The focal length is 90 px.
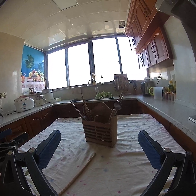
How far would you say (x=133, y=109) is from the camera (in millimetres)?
1363

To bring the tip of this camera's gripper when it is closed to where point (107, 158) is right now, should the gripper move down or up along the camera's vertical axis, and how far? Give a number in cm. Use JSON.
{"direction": "down", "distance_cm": 17.8}

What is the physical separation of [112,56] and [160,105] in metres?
1.721

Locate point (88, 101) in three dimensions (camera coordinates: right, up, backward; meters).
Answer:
(-0.146, -0.060, -1.464)

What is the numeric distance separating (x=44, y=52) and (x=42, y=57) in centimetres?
21.4

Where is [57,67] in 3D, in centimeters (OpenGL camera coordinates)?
(-111.2, 83.5, -228.1)

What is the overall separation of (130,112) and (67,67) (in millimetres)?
1849

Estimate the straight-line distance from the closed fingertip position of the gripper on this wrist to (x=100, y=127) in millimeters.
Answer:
252

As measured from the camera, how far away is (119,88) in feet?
5.674

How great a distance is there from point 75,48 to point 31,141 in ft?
7.747

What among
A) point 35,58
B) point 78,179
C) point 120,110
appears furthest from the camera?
point 35,58

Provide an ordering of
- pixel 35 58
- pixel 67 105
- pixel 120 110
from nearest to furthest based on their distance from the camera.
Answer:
pixel 120 110 → pixel 67 105 → pixel 35 58

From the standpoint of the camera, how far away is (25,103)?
1.099 meters

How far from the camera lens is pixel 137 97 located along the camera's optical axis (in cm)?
134.7

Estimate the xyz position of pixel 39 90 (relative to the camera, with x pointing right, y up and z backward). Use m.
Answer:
(-1.487, 0.214, -2.023)

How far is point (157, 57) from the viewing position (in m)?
0.923

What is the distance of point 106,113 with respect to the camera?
1.363 ft

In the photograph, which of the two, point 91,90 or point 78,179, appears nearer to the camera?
point 78,179

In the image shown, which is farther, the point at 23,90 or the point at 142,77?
the point at 142,77

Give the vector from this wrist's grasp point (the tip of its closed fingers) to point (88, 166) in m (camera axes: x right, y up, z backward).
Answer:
(-0.036, -0.189, -0.129)

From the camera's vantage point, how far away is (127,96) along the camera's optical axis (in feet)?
5.147

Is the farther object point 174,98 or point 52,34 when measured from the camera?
point 52,34

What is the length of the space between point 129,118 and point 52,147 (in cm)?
63.8

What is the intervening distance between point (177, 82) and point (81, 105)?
4.501 feet

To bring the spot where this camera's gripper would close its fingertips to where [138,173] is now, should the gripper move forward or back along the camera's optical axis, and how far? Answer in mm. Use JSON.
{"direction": "forward", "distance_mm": 60}

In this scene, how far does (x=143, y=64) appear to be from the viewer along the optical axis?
1.510m

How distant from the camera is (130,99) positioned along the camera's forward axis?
1357 mm
